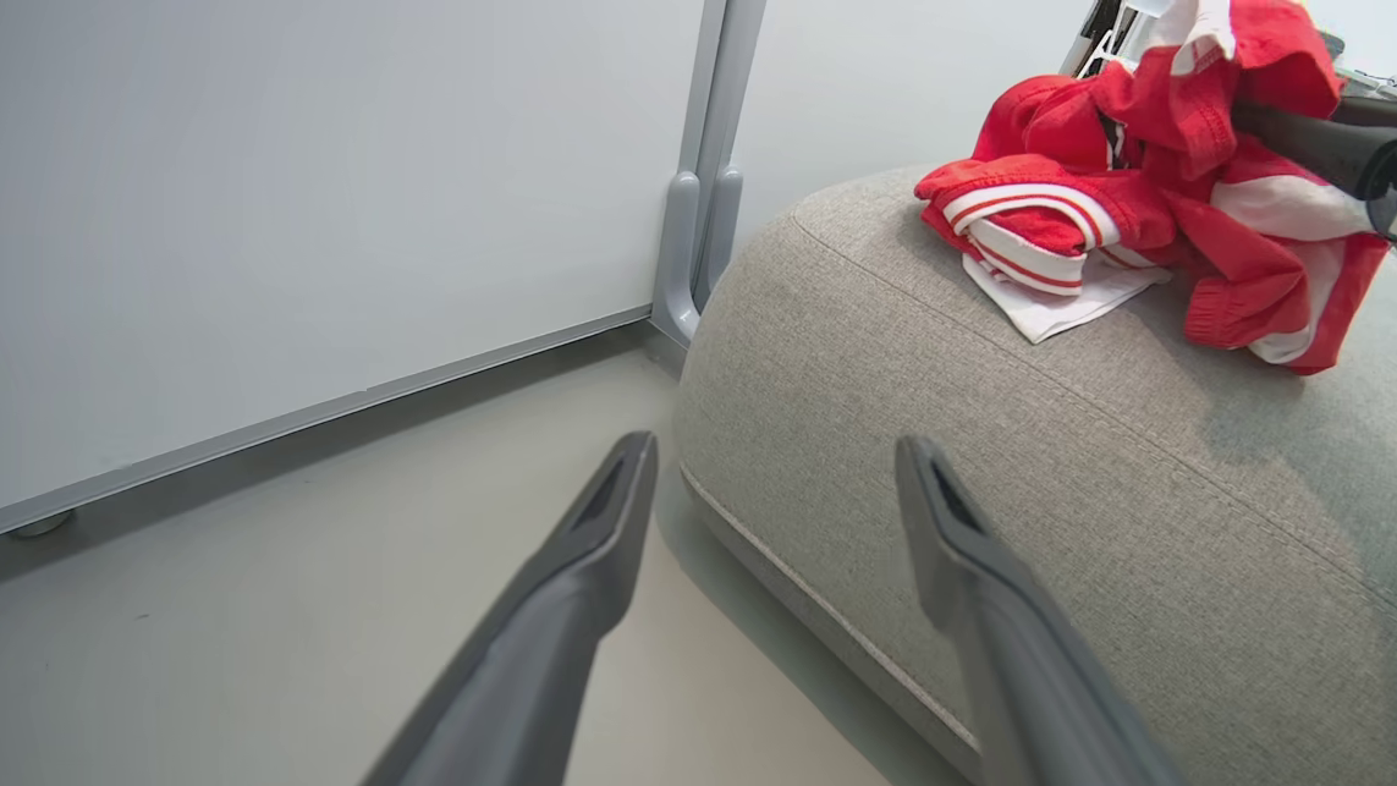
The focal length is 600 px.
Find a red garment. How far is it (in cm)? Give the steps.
Pixel: (1114, 172)
Endpoints: (1001, 97), (1363, 208)
Apparent size = sqrt((1363 - 1001)**2 + (208 - 97)**2) = 379 px
Physical size ~ 19.5 cm
Depth = focal length * physical size / apparent size = 600 * 19.5 / 379 = 30.9 cm
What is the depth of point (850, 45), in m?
0.725
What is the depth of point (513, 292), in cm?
57.3
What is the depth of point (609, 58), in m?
0.502
